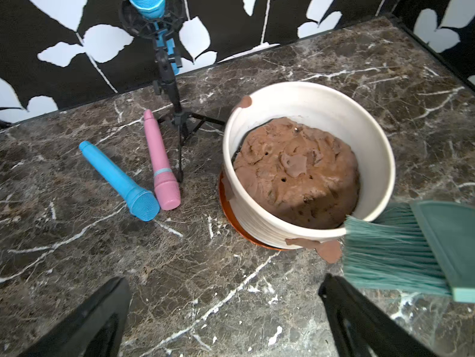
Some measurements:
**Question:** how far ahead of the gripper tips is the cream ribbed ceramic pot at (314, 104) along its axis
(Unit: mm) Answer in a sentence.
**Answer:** The remaining forward travel before the fingers are even with the cream ribbed ceramic pot at (314, 104) is 261 mm.

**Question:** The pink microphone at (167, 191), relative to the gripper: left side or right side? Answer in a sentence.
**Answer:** To center on the pink microphone at (167, 191), the arm must translate left.

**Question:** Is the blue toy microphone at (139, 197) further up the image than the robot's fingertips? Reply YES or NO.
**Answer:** YES.

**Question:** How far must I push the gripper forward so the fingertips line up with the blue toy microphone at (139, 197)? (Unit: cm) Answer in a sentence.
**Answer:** Along where the gripper points, the separation between its tips and the blue toy microphone at (139, 197) is 23.9 cm.

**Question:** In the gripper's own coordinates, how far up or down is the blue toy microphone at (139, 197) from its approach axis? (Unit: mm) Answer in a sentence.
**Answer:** The up/down offset of the blue toy microphone at (139, 197) from the tool axis, in the gripper frame, is 115 mm down.

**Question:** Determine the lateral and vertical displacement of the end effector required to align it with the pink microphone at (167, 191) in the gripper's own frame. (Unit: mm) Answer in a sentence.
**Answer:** In the gripper frame, pointing the fingers straight at the pink microphone at (167, 191) calls for a shift of 105 mm to the left and 110 mm down.

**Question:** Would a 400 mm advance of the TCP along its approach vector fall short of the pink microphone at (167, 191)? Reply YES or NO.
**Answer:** NO

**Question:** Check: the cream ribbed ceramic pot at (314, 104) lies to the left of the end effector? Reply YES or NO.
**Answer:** NO

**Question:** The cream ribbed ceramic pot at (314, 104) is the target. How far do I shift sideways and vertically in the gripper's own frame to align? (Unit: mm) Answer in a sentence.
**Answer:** To center the cream ribbed ceramic pot at (314, 104) on the tool axis, the gripper moves 137 mm to the right and 31 mm up.

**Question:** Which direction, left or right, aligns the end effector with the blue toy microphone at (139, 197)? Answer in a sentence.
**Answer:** Relative to my fingers, the blue toy microphone at (139, 197) is on my left.

